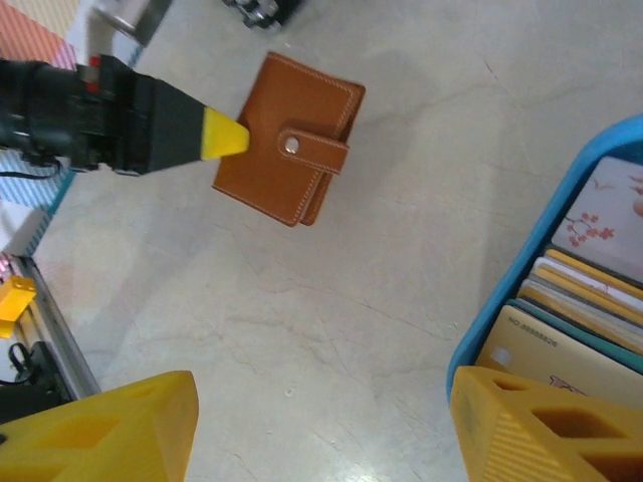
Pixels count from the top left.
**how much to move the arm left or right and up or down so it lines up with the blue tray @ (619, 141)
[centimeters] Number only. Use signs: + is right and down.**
15.1, -3.1

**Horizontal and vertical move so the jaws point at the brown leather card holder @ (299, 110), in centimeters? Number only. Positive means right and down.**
-1.4, -3.4

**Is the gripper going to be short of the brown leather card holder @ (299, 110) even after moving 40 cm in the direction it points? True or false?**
False.

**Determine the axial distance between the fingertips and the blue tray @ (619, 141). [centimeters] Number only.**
13.4

